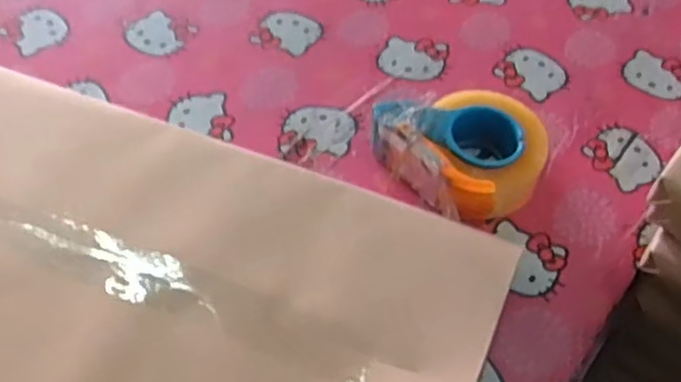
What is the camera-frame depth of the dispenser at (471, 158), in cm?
70.2
